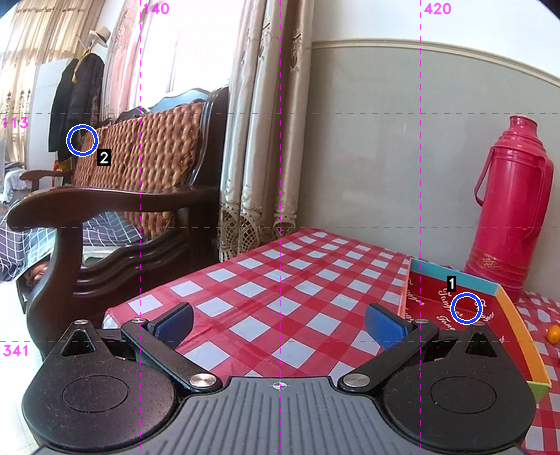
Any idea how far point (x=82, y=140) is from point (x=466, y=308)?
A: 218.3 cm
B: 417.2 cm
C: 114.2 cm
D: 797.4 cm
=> A
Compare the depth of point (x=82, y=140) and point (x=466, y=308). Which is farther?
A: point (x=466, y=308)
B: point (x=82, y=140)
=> B
